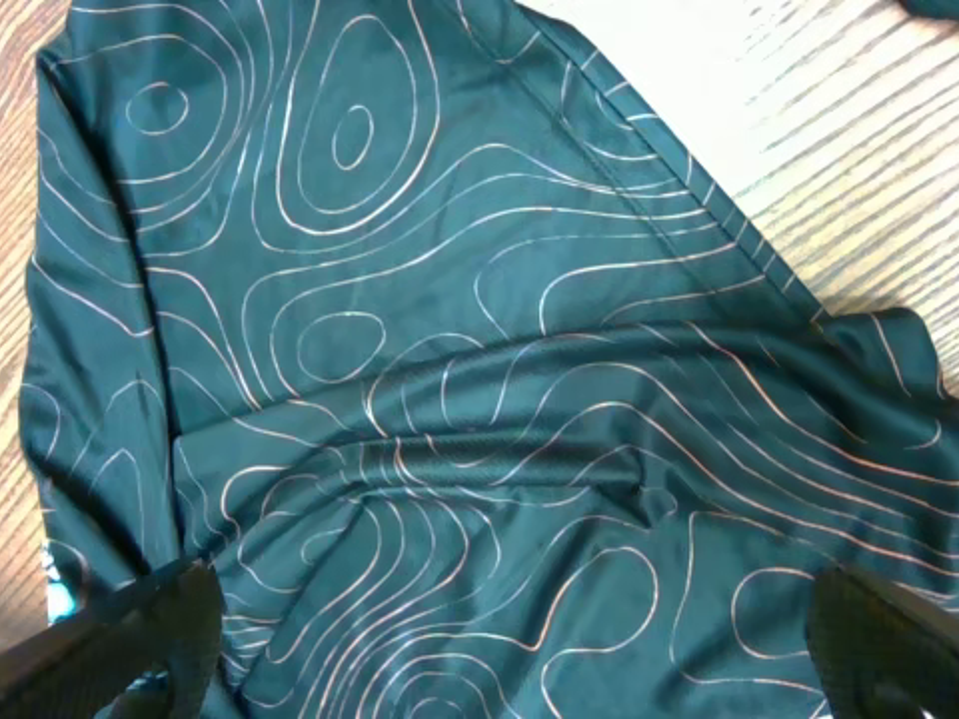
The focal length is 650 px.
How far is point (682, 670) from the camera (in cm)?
26.6
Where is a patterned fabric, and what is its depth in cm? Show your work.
Location: (446, 378)
Edge pixels: (28, 358), (936, 358)
Apparent size = 936 - 28 = 908 px
True size ≈ 39.6 cm
Depth = focal length * true size / apparent size = 650 * 39.6 / 908 = 28.3 cm
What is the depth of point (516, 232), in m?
0.252
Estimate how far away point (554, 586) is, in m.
0.273
